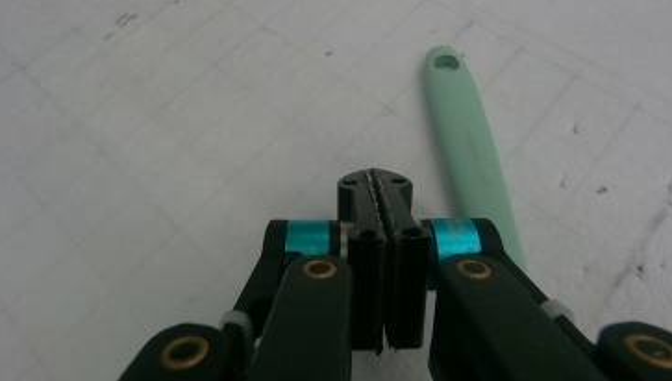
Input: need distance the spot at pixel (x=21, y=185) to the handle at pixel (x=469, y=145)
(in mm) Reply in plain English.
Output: Looks like 139mm.
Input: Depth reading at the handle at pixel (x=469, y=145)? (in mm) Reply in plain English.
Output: Close to 121mm.
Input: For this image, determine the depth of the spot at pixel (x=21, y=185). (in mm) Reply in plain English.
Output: I'd estimate 124mm.
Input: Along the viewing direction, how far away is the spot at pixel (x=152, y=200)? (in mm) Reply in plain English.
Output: It's roughly 120mm from the lens.
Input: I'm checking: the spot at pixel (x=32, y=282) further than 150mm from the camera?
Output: no
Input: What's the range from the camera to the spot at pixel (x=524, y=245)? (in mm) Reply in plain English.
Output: I'd say 109mm.
